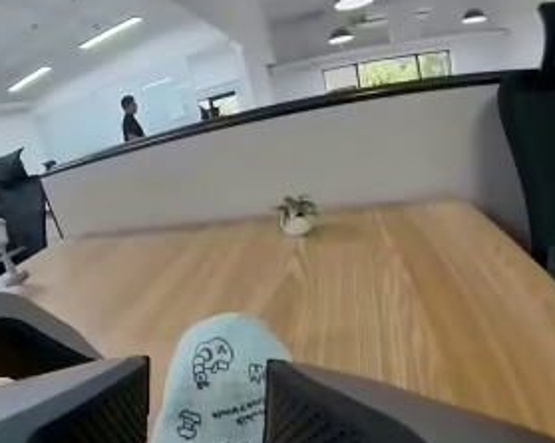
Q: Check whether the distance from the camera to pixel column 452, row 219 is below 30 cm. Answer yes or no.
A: no
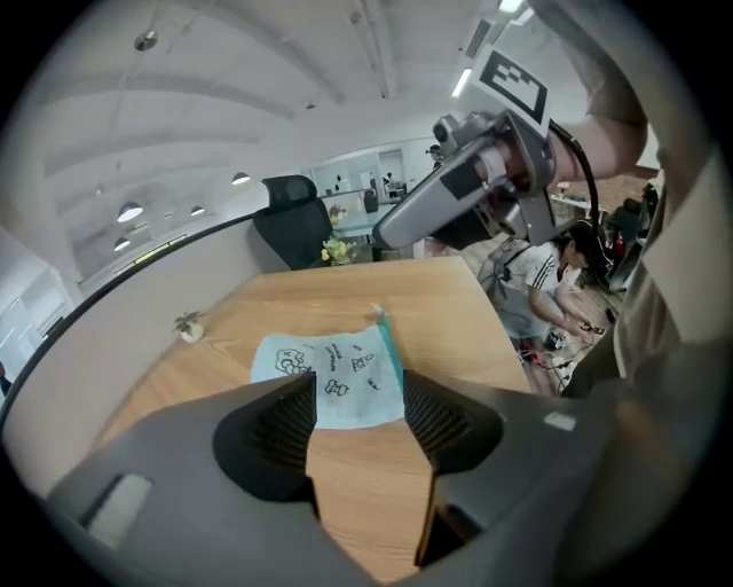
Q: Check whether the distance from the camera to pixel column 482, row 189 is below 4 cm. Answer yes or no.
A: no
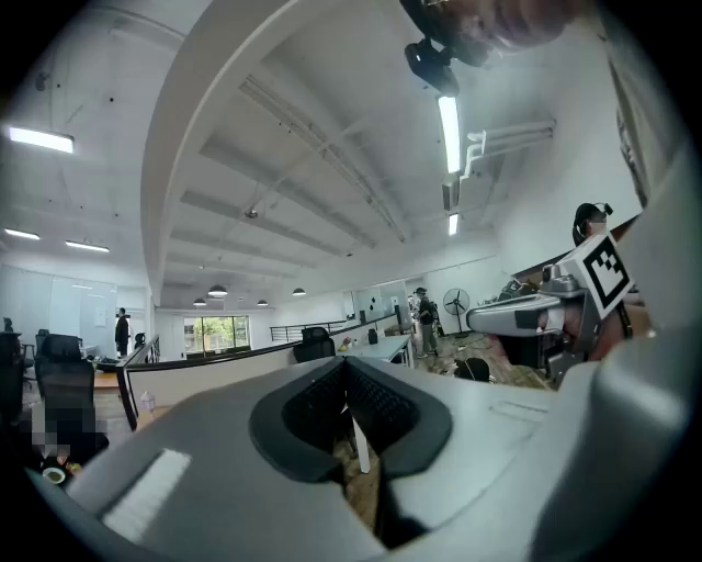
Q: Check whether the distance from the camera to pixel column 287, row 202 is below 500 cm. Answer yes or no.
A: yes
